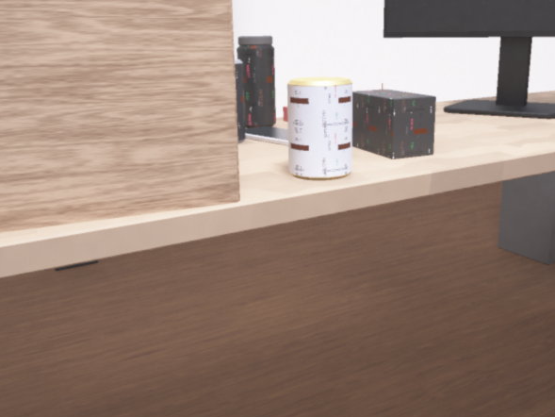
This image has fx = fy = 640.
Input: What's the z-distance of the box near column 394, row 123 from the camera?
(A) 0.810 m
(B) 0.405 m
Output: (A) 0.810 m
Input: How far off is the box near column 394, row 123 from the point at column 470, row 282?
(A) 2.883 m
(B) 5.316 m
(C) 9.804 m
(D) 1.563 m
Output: (D) 1.563 m
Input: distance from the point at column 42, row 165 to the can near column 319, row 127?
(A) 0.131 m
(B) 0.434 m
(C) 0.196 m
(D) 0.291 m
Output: (D) 0.291 m
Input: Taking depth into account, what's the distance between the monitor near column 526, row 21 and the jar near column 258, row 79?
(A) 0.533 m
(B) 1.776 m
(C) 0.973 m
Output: (A) 0.533 m
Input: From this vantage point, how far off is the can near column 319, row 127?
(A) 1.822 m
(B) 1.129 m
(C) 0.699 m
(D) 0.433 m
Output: (C) 0.699 m
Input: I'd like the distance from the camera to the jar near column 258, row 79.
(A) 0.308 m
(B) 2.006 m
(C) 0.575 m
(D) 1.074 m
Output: (D) 1.074 m
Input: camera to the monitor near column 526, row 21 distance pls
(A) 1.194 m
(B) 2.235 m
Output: (A) 1.194 m
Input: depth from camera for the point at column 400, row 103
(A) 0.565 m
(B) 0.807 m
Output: (B) 0.807 m
